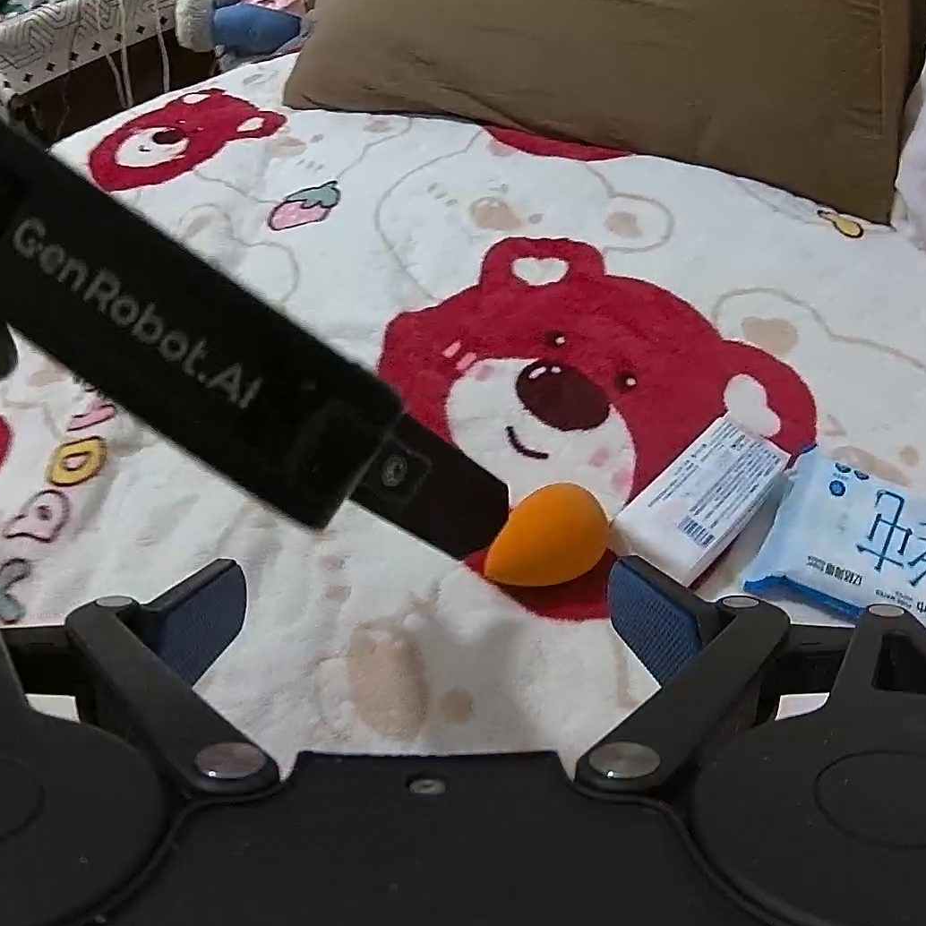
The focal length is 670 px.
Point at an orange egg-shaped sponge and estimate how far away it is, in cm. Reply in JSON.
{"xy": [552, 538], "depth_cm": 25.6}
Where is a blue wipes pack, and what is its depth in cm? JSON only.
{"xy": [850, 542], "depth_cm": 23.5}
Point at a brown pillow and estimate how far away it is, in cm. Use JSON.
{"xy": [745, 41], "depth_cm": 39.7}
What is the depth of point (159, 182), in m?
0.58
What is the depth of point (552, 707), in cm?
22.6
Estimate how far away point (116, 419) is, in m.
0.35
